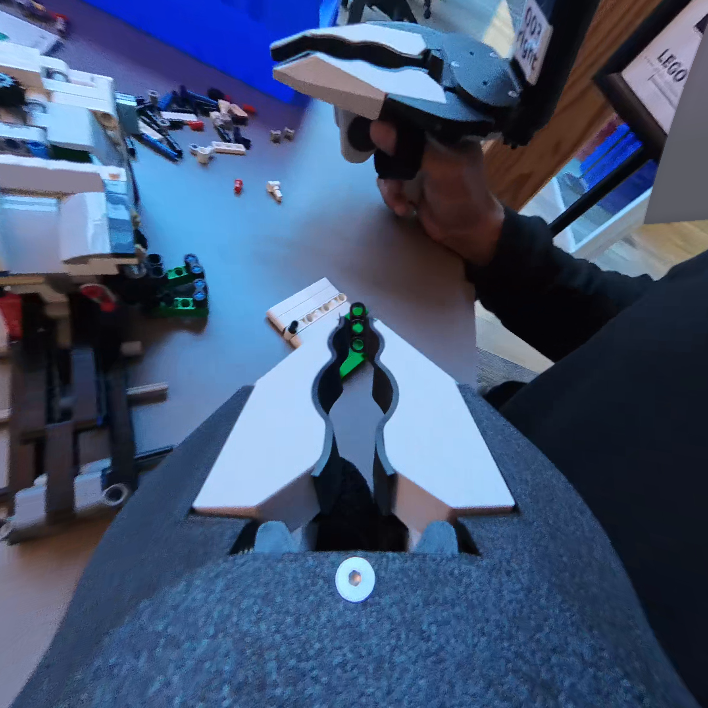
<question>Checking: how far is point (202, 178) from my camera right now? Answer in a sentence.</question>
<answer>The image puts point (202, 178) at a depth of 24.1 centimeters.</answer>
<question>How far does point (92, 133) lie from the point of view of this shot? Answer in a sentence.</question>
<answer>The depth of point (92, 133) is 14.4 centimeters.</answer>
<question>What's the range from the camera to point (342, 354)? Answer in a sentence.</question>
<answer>Point (342, 354) lies at roughly 12.6 centimeters from the camera.</answer>
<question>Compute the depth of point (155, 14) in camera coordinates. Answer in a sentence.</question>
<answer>The z-distance from the camera to point (155, 14) is 27.6 centimeters.</answer>
